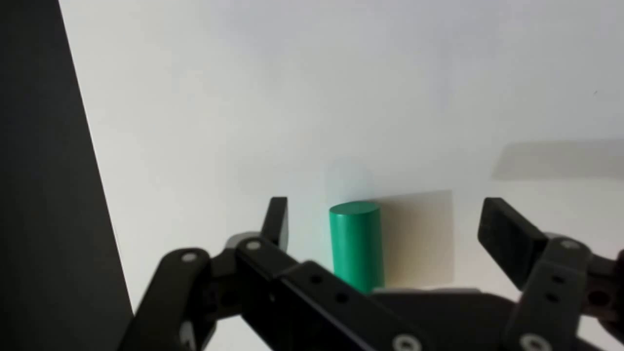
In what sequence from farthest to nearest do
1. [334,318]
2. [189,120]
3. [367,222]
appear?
1. [189,120]
2. [367,222]
3. [334,318]

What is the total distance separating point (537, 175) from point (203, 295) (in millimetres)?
196

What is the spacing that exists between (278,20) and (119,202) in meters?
0.149

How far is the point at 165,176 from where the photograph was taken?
222mm

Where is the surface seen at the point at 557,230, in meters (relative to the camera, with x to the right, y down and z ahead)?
(0.145, 0.032, 0.213)

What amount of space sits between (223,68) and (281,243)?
121mm

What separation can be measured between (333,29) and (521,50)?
10.3 centimetres

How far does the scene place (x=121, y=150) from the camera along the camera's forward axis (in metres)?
0.220

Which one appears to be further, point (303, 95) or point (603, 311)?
point (303, 95)

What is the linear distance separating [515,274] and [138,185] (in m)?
0.208

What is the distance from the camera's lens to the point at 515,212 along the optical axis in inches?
5.53

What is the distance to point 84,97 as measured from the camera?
0.216 metres

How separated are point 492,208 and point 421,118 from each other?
0.075 m

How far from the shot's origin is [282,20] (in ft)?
0.657

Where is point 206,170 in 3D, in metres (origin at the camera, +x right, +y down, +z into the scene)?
(-0.066, -0.004, 0.220)

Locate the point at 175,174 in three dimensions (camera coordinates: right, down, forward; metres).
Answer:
(-0.086, -0.001, 0.221)

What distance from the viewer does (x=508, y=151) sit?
20.7cm

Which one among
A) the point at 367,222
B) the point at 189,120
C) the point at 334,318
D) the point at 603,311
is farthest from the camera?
the point at 189,120

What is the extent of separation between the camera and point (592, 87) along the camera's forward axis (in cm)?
19.7

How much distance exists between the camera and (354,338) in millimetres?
71

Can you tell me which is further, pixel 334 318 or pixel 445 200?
pixel 445 200

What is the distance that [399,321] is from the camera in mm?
75
